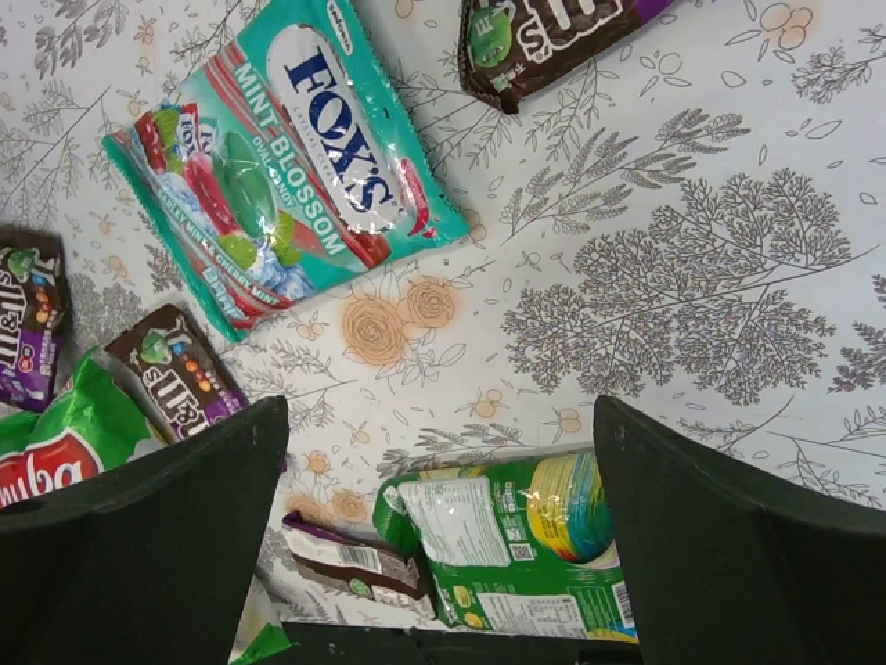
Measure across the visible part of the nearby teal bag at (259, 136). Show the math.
True size ≈ 12.3 cm
Edges: (216, 54), (336, 284)
Size in pixels = √((336 - 216)² + (284 - 54)²) = 259 px
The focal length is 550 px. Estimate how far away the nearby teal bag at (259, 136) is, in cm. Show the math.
Depth = focal length × true size / size in pixels = 550 × 12.3 / 259 = 26.1 cm
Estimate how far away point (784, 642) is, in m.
0.068
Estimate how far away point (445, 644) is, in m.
0.407
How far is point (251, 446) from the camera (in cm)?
12.0
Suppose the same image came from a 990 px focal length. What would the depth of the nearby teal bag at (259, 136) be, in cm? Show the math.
Depth = focal length × true size / size in pixels = 990 × 12.3 / 259 = 47.0 cm
